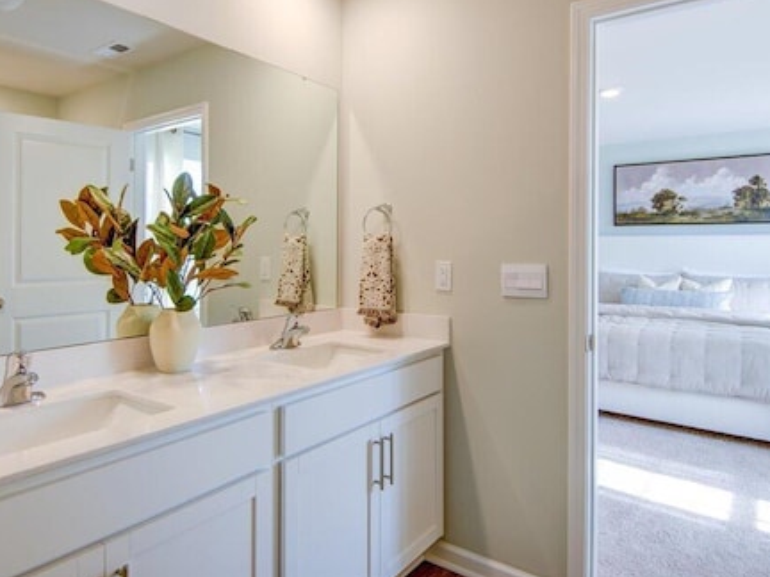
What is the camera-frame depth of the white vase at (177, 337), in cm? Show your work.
Edge pixels: (172, 308), (172, 374)
Real span across the line of sight ≈ 19.6 cm
Span in the image = 374 - 308 = 66 px
Focal length ≈ 530 px
Depth = focal length * real span / span in the image = 530 * 19.6 / 66 = 157.4 cm
